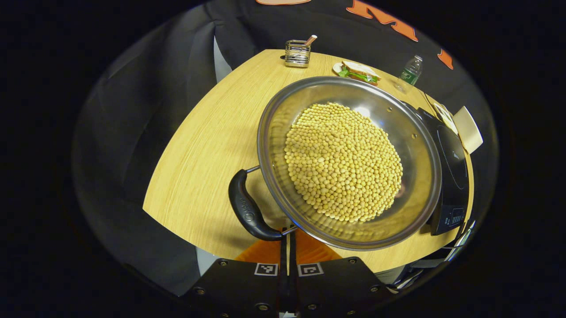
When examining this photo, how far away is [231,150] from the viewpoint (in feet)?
0.598

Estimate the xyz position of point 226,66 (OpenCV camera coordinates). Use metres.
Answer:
(-0.310, -0.590, 0.564)

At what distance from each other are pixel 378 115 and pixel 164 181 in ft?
1.191

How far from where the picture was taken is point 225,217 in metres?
0.141

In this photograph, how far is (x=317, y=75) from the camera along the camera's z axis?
11.17 inches

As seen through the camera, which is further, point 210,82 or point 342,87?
point 210,82

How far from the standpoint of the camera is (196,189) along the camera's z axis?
15.5 centimetres

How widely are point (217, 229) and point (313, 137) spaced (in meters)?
0.177

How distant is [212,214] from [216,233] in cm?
2.7

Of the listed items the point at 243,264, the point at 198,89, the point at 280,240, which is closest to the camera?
the point at 243,264

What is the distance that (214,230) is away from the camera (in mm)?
132

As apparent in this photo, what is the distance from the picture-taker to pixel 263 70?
0.302 meters

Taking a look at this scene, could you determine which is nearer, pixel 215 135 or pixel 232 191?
pixel 232 191

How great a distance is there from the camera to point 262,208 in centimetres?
14.7

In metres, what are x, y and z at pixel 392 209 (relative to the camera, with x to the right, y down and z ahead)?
(0.140, 0.070, 0.130)

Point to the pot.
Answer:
(349, 161)

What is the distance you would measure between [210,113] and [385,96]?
0.311 metres

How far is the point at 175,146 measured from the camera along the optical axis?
0.187 m
